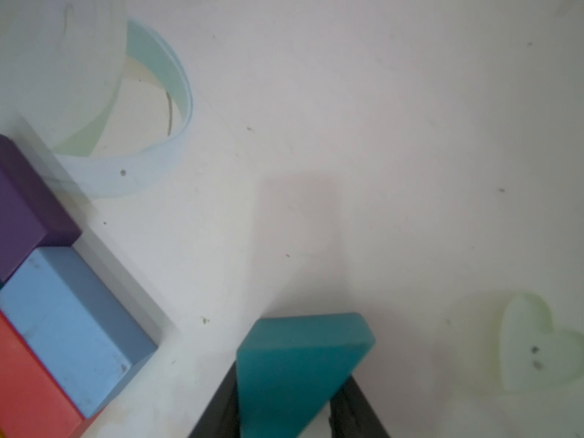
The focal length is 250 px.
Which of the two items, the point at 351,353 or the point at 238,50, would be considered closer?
the point at 351,353

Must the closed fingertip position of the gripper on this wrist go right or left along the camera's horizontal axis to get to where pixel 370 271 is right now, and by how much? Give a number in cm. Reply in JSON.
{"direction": "right", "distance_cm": 3.2}

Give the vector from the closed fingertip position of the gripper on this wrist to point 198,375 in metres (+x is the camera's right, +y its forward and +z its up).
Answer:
(-0.038, 0.008, -0.007)

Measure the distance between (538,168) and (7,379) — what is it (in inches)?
8.62

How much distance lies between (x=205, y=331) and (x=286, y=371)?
0.154 feet

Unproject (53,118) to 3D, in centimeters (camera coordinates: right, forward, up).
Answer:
(-11.2, 11.5, 4.4)

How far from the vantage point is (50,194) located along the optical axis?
111mm

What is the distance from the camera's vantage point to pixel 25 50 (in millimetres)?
119

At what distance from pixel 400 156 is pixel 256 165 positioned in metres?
0.059

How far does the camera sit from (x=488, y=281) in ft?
0.304

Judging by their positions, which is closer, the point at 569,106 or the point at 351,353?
the point at 351,353

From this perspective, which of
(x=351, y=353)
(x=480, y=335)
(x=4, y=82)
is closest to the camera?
(x=351, y=353)

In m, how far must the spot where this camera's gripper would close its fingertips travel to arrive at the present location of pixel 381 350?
0.037

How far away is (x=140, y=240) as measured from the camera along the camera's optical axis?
0.351 ft

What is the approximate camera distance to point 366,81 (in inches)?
4.02

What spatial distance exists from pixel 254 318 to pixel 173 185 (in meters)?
0.064

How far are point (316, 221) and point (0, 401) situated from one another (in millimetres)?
143

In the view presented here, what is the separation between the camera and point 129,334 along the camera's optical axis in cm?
9.8

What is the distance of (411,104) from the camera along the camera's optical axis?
100 millimetres

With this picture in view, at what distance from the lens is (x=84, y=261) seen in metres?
0.108

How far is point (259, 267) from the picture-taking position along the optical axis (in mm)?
101

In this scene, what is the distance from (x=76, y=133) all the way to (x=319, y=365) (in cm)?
14.0

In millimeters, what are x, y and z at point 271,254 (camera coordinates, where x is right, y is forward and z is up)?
(-9, 101, -14)

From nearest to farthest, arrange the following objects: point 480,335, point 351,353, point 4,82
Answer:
point 351,353 → point 480,335 → point 4,82

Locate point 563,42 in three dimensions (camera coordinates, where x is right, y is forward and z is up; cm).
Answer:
(10.1, 9.6, 6.1)

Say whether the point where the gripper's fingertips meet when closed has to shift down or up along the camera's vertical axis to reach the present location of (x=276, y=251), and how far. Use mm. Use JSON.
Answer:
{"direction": "up", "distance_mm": 42}
